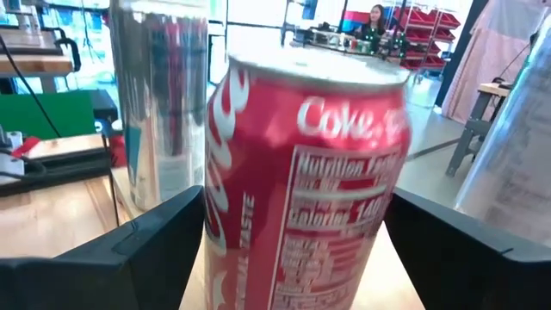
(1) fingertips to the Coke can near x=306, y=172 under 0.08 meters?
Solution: yes
